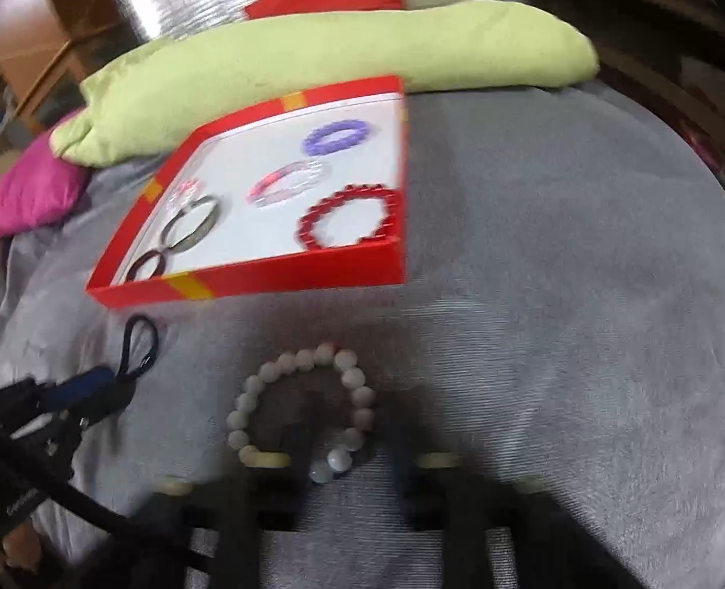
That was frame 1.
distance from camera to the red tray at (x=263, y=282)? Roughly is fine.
17 centimeters
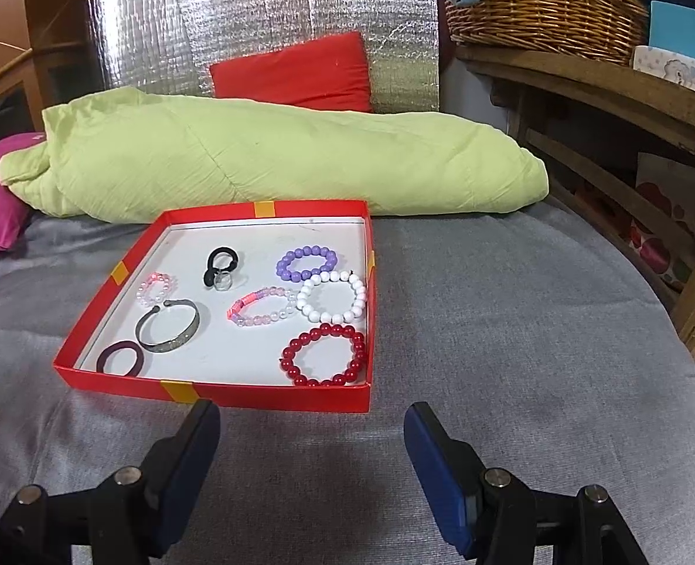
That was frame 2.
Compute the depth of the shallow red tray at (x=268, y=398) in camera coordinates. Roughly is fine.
22 centimeters
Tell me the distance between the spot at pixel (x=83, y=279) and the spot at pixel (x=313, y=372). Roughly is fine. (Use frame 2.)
35 centimeters
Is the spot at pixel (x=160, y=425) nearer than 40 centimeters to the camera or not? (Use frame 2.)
Yes
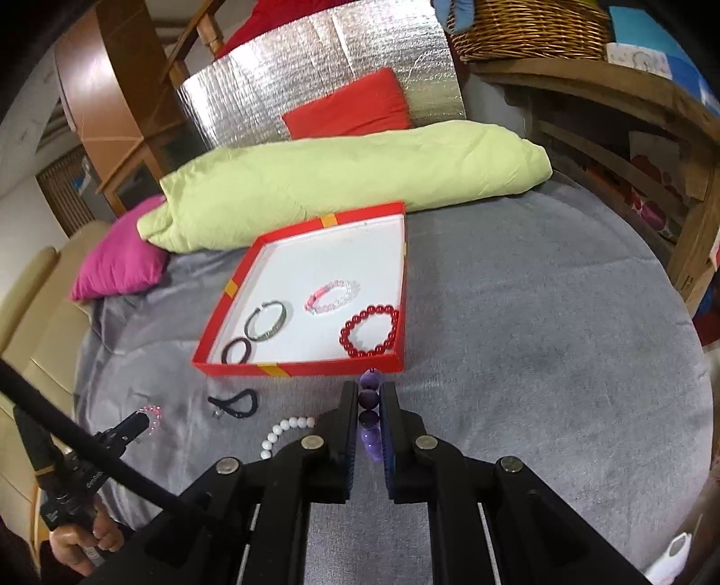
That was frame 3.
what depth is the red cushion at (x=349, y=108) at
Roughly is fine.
70 centimeters
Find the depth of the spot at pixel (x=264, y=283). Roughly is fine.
40 centimeters
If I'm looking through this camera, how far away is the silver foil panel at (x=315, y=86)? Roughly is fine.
70 centimeters
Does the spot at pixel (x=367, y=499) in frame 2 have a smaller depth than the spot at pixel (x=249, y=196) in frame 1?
Yes
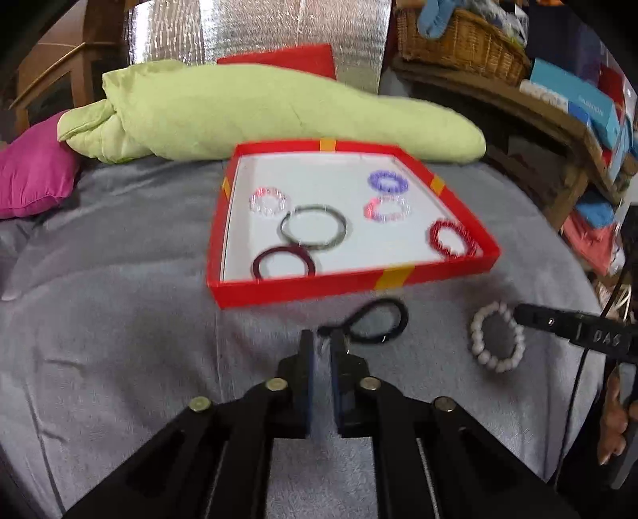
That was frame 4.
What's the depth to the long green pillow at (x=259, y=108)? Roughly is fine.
29 centimeters
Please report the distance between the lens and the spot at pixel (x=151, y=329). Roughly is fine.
16 centimeters
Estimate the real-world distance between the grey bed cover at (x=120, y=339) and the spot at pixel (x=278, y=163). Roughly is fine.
30 centimeters
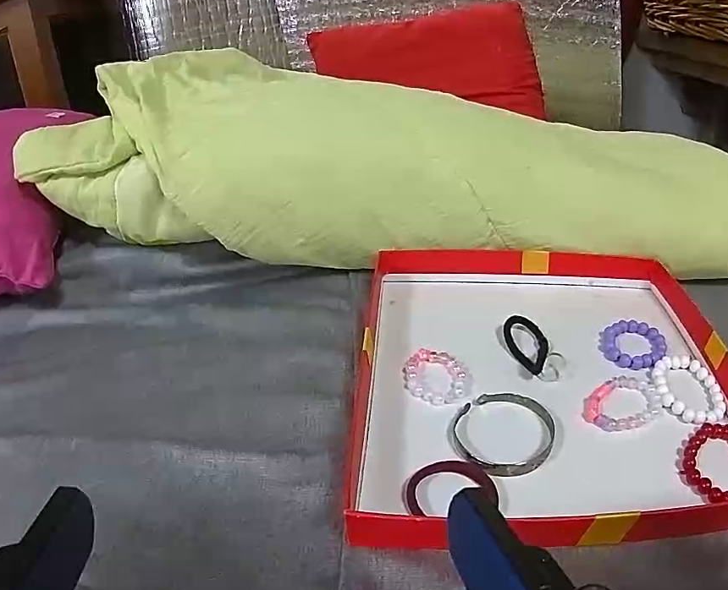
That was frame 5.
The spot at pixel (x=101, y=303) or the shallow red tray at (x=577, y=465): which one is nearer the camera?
The shallow red tray at (x=577, y=465)
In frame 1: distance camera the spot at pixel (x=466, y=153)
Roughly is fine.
23 centimeters
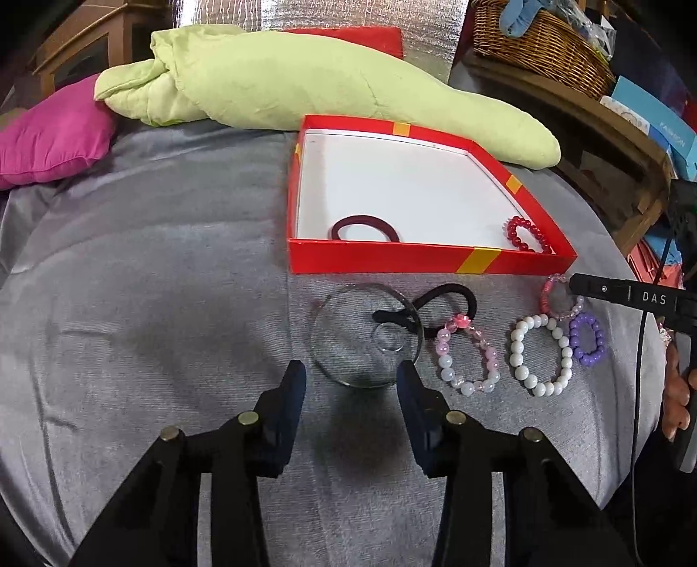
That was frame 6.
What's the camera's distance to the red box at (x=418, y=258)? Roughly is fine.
17 centimeters
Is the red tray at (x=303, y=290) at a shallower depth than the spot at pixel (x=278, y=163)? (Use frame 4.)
Yes
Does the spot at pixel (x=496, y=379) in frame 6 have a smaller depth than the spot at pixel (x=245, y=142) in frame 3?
Yes
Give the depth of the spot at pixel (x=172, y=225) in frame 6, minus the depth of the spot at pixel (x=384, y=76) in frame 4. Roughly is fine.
-57 centimeters
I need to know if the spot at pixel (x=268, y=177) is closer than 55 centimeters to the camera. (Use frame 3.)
Yes
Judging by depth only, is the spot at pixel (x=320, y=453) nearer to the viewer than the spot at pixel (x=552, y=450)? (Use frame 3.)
Yes
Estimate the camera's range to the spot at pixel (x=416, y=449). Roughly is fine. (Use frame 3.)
7 centimeters
